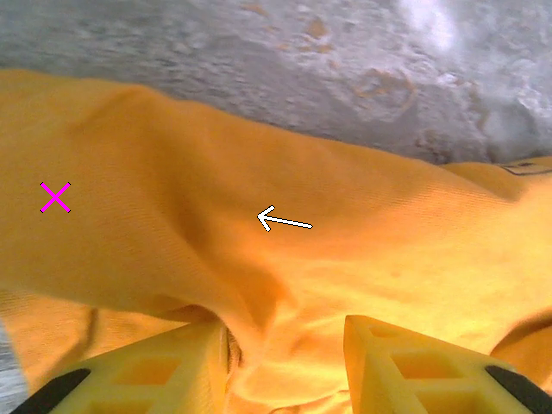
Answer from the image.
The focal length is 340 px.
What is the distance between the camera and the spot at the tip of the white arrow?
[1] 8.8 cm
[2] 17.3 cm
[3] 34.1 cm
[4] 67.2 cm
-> [1] 8.8 cm
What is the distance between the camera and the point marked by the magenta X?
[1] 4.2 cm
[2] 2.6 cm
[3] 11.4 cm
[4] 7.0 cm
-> [4] 7.0 cm
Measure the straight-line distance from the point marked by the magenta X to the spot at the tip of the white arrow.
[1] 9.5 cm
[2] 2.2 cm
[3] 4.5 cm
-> [3] 4.5 cm
